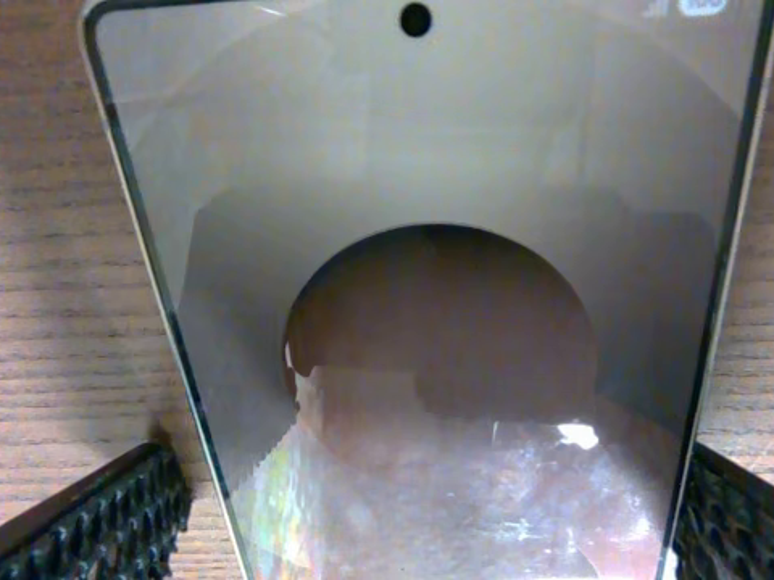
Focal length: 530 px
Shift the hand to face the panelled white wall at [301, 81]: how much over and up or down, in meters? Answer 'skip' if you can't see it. skip
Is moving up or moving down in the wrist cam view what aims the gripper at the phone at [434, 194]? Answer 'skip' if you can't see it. It has to go up to point at the phone at [434, 194].
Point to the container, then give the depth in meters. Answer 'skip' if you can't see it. skip
